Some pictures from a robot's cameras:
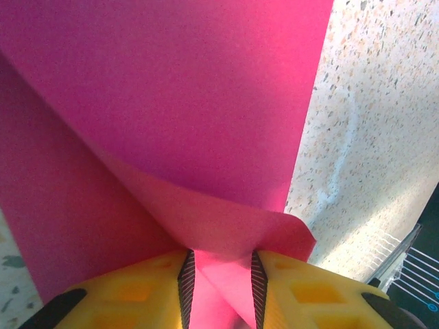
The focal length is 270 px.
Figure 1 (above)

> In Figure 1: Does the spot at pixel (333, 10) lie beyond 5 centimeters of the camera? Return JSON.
{"value": true}
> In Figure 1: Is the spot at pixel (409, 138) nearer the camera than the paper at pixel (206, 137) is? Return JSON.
{"value": false}
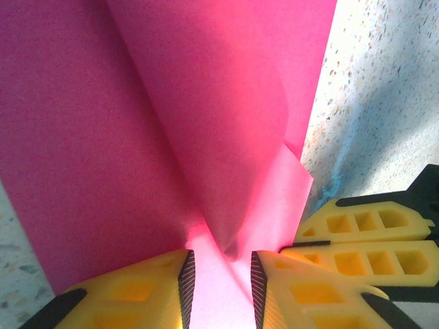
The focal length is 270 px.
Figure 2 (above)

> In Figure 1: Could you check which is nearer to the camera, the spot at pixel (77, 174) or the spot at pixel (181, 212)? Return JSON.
{"value": "spot at pixel (77, 174)"}
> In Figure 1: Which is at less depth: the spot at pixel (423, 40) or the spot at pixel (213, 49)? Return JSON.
{"value": "spot at pixel (213, 49)"}
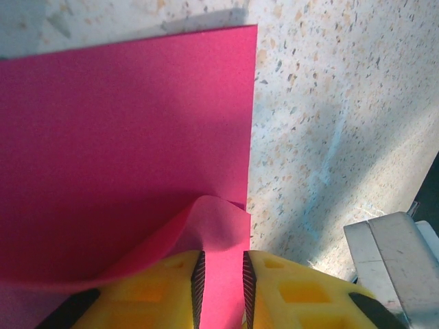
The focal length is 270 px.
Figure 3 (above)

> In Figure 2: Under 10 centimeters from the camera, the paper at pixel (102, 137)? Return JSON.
{"value": true}
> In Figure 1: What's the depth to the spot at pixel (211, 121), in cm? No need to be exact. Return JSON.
{"value_cm": 7}
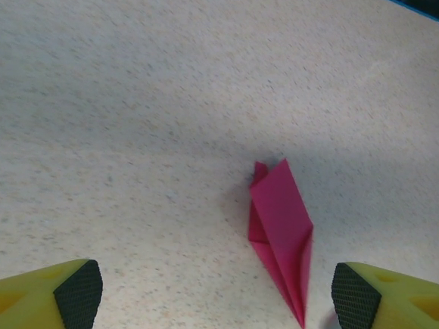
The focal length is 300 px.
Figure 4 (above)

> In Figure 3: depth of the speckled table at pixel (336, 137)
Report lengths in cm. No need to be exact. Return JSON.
{"value_cm": 13}
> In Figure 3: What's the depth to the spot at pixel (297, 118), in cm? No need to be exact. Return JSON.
{"value_cm": 10}
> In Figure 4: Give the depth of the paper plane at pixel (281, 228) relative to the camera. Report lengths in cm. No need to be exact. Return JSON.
{"value_cm": 36}
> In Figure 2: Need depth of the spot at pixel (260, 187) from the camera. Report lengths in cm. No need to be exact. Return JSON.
{"value_cm": 10}
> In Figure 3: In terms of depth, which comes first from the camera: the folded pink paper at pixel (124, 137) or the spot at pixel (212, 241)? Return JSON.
{"value": "folded pink paper at pixel (124, 137)"}
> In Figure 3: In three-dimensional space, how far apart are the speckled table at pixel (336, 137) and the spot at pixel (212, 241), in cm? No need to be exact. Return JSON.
{"value_cm": 8}
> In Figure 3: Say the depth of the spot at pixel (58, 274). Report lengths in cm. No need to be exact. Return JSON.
{"value_cm": 6}
